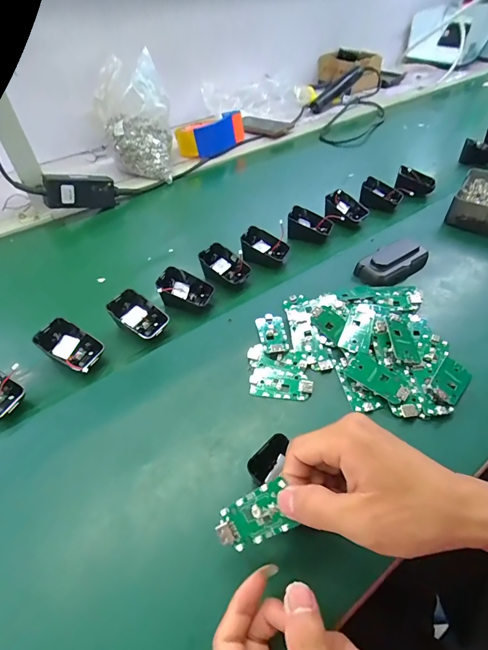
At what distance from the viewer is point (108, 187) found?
644 millimetres

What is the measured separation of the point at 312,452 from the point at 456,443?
0.654ft

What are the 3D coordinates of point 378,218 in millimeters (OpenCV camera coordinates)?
(225, -179, 602)

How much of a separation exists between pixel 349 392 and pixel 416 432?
0.071 m

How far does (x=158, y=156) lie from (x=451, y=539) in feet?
2.459

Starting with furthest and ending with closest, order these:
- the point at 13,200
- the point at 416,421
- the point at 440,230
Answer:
the point at 13,200 > the point at 440,230 > the point at 416,421

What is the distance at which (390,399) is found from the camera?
35.9 cm

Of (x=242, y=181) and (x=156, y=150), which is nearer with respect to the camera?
(x=156, y=150)

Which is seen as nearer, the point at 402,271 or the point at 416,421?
the point at 416,421

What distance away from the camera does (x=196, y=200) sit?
85.1cm

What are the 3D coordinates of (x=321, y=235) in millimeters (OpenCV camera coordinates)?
(119, -138, 554)

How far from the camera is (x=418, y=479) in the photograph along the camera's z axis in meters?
0.211

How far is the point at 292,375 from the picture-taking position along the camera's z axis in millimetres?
386

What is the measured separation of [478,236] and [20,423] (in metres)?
0.664

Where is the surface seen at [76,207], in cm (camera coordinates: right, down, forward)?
(-29.3, -20.6, 63.1)

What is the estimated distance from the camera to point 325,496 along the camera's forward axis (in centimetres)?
21.8

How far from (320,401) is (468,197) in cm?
46.6

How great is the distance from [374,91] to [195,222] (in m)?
0.683

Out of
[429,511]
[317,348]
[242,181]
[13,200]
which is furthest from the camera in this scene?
[242,181]

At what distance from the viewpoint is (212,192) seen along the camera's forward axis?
34.01 inches

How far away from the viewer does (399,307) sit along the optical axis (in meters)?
0.438

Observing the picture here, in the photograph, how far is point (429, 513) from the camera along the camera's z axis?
20.5 centimetres

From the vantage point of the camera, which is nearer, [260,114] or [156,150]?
[156,150]
